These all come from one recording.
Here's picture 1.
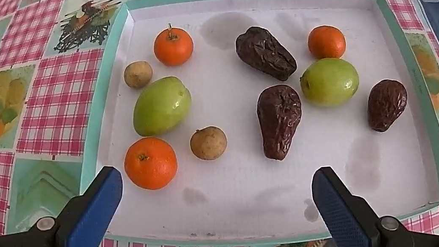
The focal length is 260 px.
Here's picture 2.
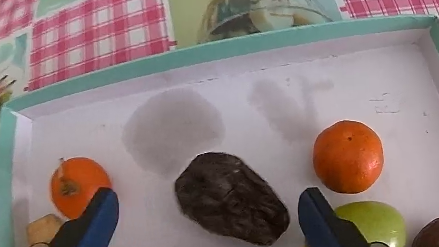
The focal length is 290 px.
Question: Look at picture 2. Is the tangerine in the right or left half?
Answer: right

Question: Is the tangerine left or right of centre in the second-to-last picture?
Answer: left

